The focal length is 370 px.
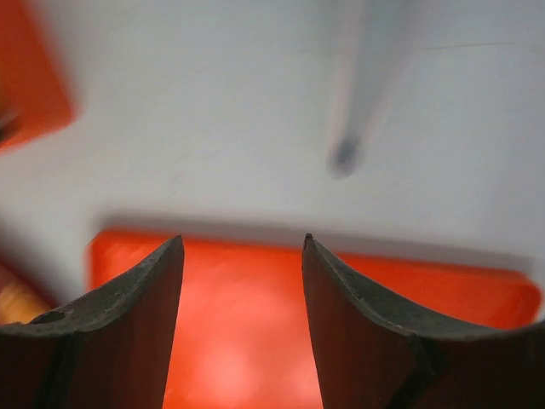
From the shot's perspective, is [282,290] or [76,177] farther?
[282,290]

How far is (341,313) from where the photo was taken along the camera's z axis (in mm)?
93

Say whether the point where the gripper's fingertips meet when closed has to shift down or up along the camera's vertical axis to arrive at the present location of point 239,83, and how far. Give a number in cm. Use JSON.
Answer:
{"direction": "up", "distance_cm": 8.9}

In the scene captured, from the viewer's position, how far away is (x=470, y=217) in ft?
0.839

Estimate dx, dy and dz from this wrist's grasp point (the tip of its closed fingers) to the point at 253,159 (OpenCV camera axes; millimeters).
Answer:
(0, -45, 86)

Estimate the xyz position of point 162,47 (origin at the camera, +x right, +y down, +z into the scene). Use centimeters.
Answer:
(-6.4, -9.1, 20.7)

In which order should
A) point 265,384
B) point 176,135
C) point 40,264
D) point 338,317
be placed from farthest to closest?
point 265,384 → point 40,264 → point 176,135 → point 338,317

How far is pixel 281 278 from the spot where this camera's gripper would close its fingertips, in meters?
0.127

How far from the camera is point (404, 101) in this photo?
0.737 feet

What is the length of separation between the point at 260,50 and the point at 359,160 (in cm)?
9.1

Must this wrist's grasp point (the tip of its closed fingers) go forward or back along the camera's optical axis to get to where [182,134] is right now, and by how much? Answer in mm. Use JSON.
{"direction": "forward", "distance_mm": 78}

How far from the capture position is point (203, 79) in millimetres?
215

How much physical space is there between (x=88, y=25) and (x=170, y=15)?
0.048m

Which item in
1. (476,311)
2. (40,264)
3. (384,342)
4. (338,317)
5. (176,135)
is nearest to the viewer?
(384,342)

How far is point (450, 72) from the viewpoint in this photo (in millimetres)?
219

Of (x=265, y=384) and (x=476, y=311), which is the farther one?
(x=265, y=384)

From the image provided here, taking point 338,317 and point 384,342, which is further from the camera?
point 338,317

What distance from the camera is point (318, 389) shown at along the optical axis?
1.023ft

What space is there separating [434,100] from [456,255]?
0.110 m

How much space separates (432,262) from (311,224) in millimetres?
92

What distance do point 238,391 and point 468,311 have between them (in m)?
0.194

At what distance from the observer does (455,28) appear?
21.0cm

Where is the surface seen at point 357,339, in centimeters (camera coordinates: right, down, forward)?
(1.8, 2.9, 8.0)

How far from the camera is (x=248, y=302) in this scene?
0.276 meters

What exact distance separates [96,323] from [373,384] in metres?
0.054

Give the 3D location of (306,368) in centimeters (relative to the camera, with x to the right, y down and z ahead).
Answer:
(2.8, 13.4, 30.3)

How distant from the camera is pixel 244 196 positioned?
0.801 feet
